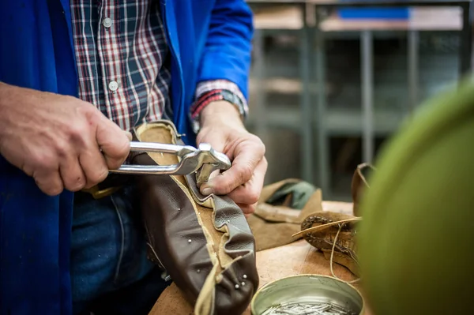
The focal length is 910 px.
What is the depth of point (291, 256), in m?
1.14
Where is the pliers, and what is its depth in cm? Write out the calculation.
Position in the image: (186, 159)
Opposite edges: (110, 170), (230, 162)
Span in the image = √((230 - 110)² + (170 - 162)²) = 120 px
True span ≈ 14.0 cm
Depth = focal length × true span / span in the image = 910 × 14.0 / 120 = 106.2 cm
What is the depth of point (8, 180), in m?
1.09
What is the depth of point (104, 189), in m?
1.16
